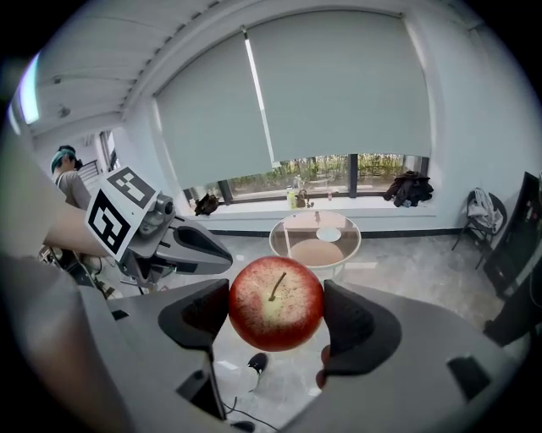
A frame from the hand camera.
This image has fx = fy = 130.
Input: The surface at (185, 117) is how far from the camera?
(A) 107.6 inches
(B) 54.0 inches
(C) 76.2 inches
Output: (B)
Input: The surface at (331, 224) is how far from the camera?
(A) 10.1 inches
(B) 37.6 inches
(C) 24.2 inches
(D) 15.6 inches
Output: (B)
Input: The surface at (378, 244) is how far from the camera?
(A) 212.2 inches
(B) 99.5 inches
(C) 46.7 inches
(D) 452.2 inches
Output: (C)
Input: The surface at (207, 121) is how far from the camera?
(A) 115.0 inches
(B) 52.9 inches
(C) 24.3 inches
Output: (B)
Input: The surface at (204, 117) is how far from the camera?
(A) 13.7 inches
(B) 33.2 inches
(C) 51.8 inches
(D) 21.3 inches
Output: (C)
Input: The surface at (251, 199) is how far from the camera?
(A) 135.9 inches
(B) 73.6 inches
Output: (B)
